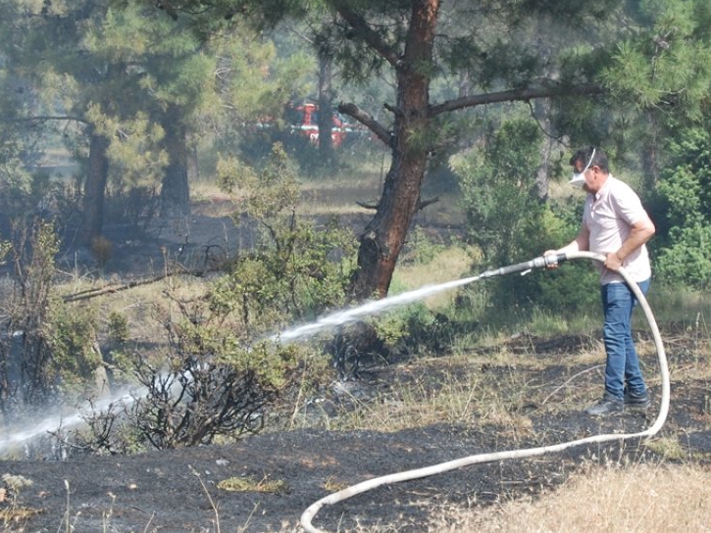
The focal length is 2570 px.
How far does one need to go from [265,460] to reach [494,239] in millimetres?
25710

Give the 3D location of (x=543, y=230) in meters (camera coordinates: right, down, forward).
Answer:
(2.70, -0.51, 36.78)

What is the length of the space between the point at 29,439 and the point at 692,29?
24.1 ft

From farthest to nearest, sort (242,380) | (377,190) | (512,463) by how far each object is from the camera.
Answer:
1. (377,190)
2. (242,380)
3. (512,463)

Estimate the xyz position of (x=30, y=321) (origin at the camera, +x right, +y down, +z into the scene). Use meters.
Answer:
(-3.43, 0.59, 27.20)

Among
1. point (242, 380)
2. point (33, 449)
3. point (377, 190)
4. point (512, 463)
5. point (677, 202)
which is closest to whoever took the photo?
point (512, 463)

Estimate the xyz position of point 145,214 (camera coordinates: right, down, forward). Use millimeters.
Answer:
(-5582, -1396, 68395)

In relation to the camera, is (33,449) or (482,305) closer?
(33,449)

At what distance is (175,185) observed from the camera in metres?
70.4

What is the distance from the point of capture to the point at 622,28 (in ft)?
142

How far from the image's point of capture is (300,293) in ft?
73.1

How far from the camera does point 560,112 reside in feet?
83.8

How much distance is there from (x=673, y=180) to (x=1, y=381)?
13.0m

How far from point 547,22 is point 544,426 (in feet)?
49.0

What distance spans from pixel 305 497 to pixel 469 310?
24.9 meters

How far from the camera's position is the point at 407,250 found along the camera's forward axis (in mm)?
53180

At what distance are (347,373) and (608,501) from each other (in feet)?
41.6

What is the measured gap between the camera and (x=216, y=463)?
13.8 m

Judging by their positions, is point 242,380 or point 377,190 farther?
point 377,190

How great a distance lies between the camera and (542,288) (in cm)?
3584

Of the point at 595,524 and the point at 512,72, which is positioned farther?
the point at 512,72

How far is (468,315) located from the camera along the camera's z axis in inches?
1463

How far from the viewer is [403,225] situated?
26.0m
